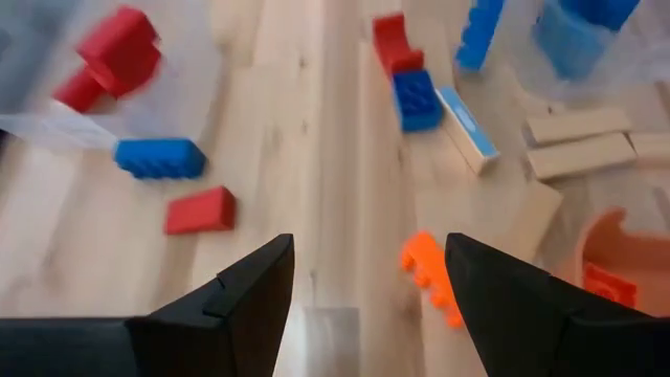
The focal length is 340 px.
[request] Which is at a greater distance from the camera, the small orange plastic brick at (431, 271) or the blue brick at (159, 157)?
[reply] the blue brick
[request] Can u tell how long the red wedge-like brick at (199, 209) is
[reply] about 5.9 cm
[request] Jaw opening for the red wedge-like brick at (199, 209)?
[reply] about 3.2 cm
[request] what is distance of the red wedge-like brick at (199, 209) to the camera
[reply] about 26.7 cm
